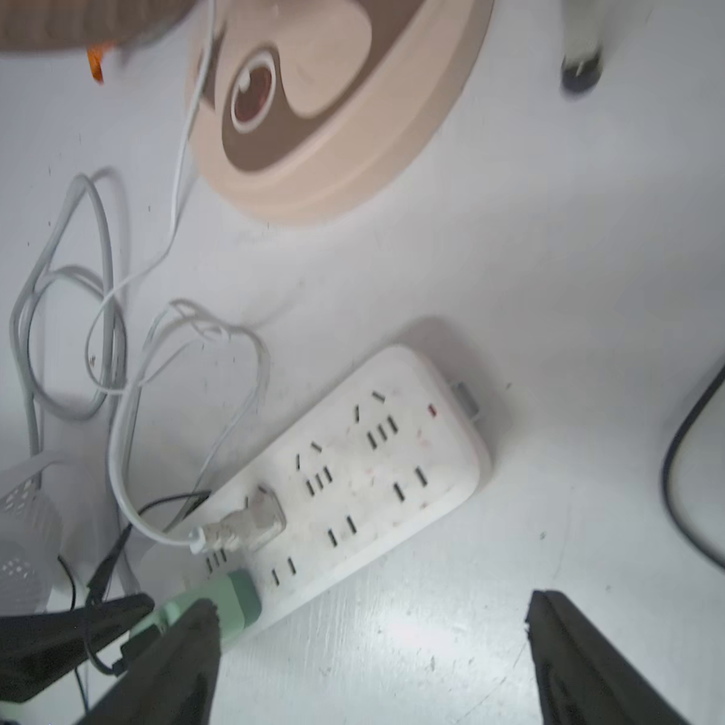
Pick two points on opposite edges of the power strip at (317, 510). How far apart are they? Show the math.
True size ≈ 7.2 cm
Opposite edges: (265, 450), (364, 565)
Size in pixels = √((364 − 265)² + (565 − 450)²) = 152 px
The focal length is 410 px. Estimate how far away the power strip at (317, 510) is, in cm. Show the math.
Depth = focal length × true size ÷ size in pixels = 410 × 7.2 ÷ 152 = 19.4 cm
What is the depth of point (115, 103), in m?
0.363
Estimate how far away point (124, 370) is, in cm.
32.1
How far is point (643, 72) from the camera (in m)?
0.168
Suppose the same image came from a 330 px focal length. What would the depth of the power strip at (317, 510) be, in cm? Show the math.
Depth = focal length × true size ÷ size in pixels = 330 × 7.2 ÷ 152 = 15.6 cm
